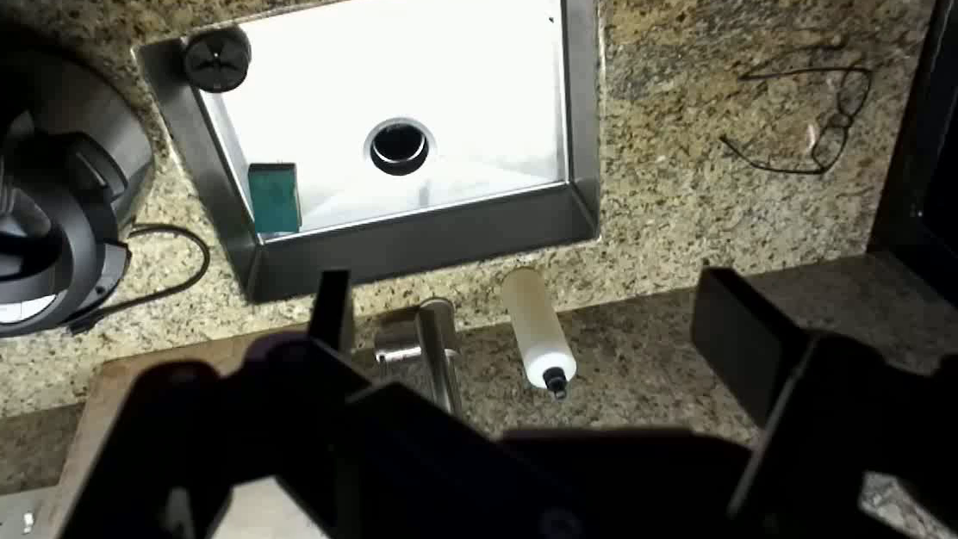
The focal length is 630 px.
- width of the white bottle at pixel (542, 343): 0.061 m
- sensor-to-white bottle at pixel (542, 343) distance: 0.825 m
